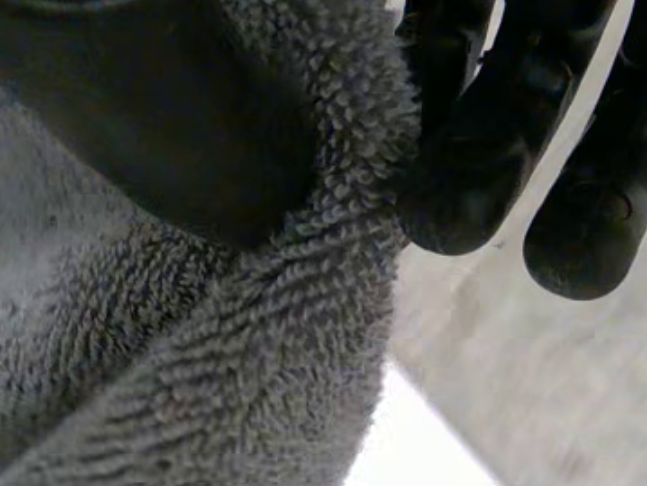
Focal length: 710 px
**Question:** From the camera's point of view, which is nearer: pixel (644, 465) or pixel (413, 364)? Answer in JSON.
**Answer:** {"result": "pixel (644, 465)"}

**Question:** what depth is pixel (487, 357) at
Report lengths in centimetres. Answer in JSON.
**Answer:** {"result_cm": 70.0}

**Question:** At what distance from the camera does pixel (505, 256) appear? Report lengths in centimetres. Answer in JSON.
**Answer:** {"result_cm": 69.4}

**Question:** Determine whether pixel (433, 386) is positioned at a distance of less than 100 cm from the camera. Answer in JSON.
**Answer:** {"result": true}

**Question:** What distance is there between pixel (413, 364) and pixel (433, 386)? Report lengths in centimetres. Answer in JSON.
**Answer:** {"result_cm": 3.2}

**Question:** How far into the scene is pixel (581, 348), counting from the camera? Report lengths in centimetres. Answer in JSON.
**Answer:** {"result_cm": 64.6}

